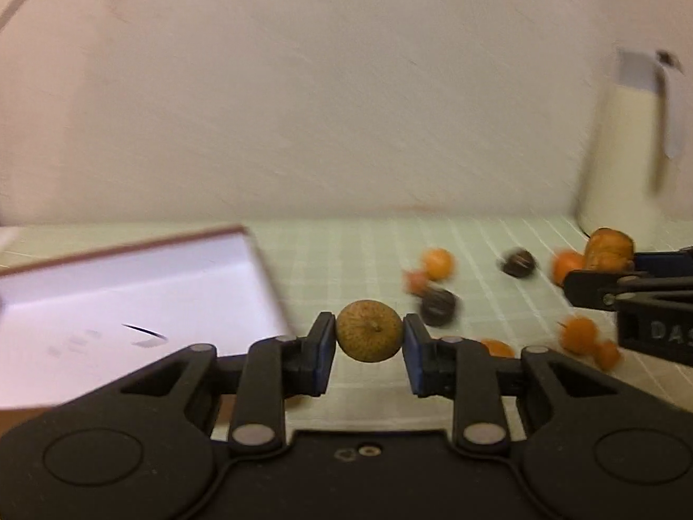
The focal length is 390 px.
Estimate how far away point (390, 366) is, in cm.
28.8
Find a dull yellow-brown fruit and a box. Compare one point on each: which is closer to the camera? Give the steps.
Dull yellow-brown fruit: at (369, 329), depth ≈ 13.6 cm
Box: at (44, 332), depth ≈ 27.0 cm
Compare the depths: 13.6 < 27.0
Closer: dull yellow-brown fruit
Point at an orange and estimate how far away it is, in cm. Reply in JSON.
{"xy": [580, 332], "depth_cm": 28.6}
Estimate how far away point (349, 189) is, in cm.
52.7
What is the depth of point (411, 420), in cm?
24.1
